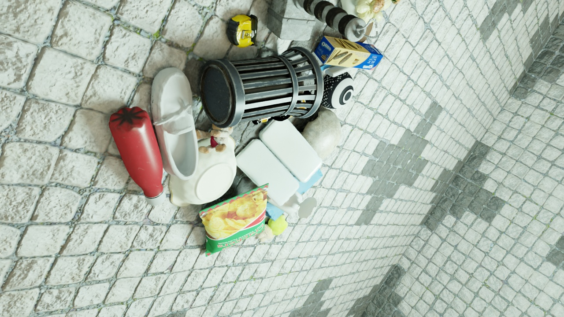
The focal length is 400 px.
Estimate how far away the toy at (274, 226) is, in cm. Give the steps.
Edges: (257, 238), (285, 217)
Real span ≈ 11.8 cm
Span in the image = √((285 − 257)² + (238 − 217)²) = 35 px
Distance = focal length × real span ÷ span in the image = 400 × 11.8 ÷ 35 = 134.9 cm
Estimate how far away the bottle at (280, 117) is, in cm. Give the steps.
Edges: (253, 123), (306, 101)
Real span ≈ 14.8 cm
Span in the image = √((306 − 253)² + (123 − 101)²) = 57 px
Distance = focal length × real span ÷ span in the image = 400 × 14.8 ÷ 57 = 103.9 cm
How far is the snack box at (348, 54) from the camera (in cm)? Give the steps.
Edges: (315, 48), (381, 60)
Real span ≈ 17.9 cm
Span in the image = √((381 − 315)² + (60 − 48)²) = 67 px
Distance = focal length × real span ÷ span in the image = 400 × 17.9 ÷ 67 = 106.9 cm
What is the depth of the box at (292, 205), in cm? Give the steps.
Edges: (269, 198), (313, 212)
Real span ≈ 13.5 cm
Span in the image = √((313 − 269)² + (212 − 198)²) = 46 px
Distance = focal length × real span ÷ span in the image = 400 × 13.5 ÷ 46 = 117.4 cm
